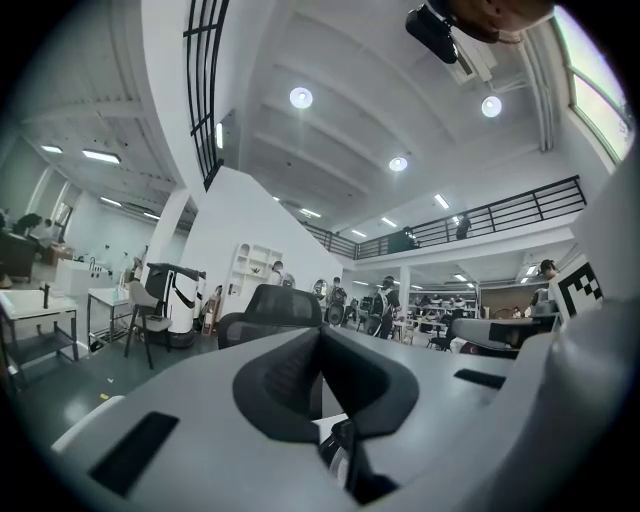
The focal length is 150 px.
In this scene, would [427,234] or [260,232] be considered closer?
[260,232]

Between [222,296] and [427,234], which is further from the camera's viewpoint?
[427,234]

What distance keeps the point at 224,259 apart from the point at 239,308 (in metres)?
1.089

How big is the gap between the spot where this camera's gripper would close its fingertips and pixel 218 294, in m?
3.397

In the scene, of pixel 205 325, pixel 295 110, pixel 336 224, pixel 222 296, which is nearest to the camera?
pixel 205 325

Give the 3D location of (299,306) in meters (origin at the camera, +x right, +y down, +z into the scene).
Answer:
(-0.085, 0.260, 0.681)

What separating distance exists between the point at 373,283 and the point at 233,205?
226.40 inches

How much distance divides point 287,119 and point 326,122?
131.5 cm

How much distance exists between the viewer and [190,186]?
2.201 m

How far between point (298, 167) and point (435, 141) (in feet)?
17.018

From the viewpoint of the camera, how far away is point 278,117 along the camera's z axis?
13.246 feet

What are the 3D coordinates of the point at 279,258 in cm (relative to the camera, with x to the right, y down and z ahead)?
(-90.3, 18.1, 351.7)

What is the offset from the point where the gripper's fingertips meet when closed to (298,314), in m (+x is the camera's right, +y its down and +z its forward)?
(-0.096, 0.241, 0.555)

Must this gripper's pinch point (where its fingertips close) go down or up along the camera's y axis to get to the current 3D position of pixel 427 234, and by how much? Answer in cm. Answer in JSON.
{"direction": "up", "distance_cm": 59.1}

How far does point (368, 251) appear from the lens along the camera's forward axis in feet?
20.387

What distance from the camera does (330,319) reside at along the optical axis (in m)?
3.007

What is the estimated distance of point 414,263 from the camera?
4.239 metres

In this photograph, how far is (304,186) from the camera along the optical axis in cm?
665.6

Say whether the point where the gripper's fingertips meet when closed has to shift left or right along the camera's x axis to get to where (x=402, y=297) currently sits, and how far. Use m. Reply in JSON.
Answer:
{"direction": "right", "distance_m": 2.556}

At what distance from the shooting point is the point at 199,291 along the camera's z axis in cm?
232.4

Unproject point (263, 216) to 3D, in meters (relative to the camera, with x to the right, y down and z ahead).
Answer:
(-1.335, -0.849, 3.575)

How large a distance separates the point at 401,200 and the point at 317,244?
4646 millimetres

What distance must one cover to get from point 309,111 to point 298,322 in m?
5.718

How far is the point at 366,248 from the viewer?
6370mm

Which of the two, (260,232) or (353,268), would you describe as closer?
(260,232)

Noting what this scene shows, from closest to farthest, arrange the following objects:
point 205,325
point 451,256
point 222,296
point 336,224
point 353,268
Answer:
1. point 205,325
2. point 222,296
3. point 451,256
4. point 353,268
5. point 336,224

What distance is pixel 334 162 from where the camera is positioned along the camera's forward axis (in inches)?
215.10
